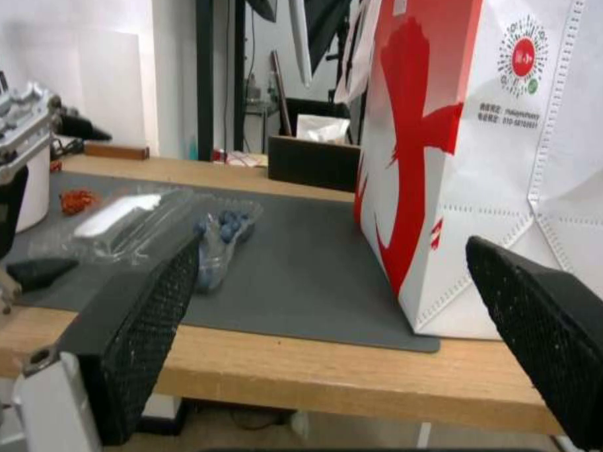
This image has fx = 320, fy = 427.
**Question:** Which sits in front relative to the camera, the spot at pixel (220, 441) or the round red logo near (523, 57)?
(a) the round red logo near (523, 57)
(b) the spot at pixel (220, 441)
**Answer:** a

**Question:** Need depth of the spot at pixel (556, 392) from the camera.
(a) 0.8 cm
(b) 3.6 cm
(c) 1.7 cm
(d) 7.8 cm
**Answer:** d

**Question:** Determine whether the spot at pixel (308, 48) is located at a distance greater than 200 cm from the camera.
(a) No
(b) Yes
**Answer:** a

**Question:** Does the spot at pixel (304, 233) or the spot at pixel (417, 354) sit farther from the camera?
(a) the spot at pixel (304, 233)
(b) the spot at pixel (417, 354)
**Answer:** a

